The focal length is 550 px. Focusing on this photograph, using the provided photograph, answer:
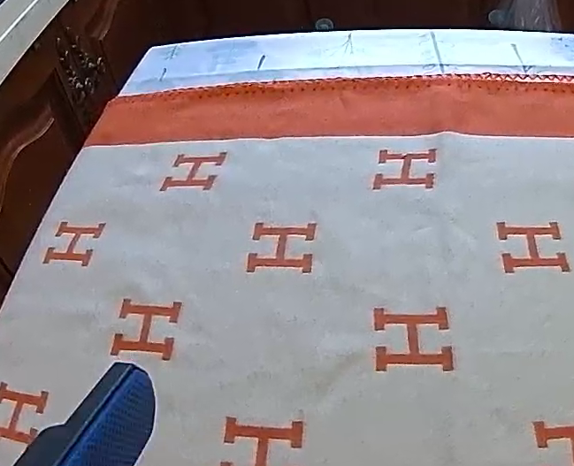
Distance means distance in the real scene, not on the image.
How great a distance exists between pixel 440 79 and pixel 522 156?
0.120m

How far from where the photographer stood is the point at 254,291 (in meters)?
0.358

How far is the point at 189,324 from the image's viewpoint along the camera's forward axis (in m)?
0.349

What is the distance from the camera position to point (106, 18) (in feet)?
2.599

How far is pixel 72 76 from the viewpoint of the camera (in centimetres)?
69.2

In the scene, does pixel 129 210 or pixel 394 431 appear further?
pixel 129 210

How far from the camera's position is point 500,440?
26.2cm

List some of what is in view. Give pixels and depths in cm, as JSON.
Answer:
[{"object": "cloth", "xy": [406, 271], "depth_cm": 34.7}]

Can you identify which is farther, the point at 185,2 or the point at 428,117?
the point at 185,2

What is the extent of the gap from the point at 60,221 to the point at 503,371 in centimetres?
35.9

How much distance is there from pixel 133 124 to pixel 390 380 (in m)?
0.352

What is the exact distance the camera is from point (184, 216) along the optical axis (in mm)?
415

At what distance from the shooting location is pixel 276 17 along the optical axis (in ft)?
3.448

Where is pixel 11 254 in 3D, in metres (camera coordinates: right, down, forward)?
(-0.314, 0.025, 0.562)

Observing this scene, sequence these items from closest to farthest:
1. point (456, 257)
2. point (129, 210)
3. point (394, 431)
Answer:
point (394, 431) → point (456, 257) → point (129, 210)

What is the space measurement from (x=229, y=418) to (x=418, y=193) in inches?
8.24

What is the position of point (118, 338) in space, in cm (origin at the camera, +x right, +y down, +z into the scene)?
(-11.5, 7.0, 34.9)

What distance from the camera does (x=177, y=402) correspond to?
312mm
